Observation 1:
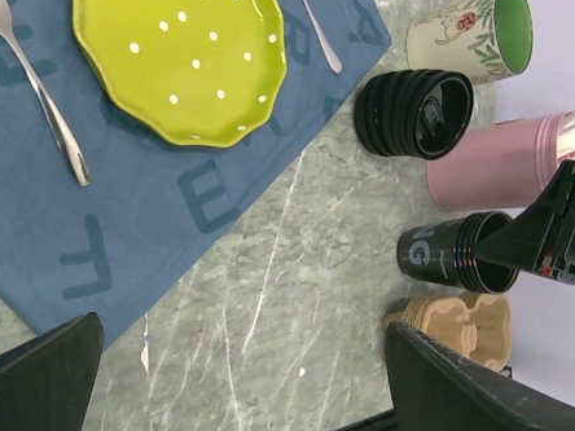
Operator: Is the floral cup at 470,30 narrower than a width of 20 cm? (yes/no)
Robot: Yes
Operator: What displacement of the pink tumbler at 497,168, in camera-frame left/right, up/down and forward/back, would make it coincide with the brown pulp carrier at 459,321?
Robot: 4.2 cm left, 18.1 cm down, 1.0 cm forward
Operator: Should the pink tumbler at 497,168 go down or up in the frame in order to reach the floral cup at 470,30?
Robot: Up
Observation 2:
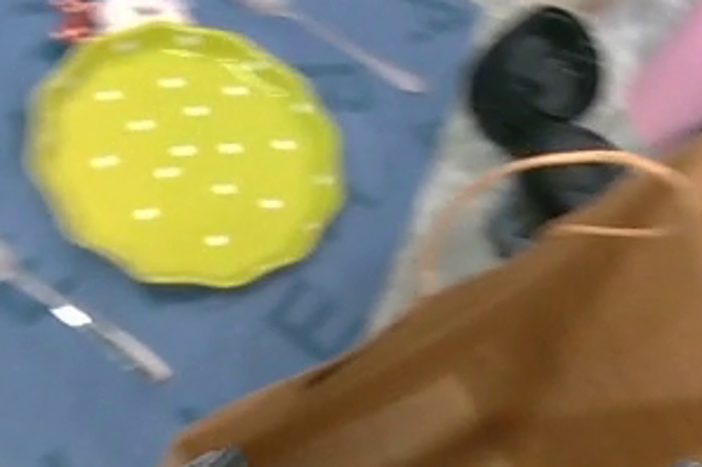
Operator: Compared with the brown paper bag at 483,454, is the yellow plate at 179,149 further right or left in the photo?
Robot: Left
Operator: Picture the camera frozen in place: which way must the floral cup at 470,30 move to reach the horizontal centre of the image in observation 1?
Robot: Left
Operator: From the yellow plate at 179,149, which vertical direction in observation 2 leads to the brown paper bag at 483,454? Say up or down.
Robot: Down
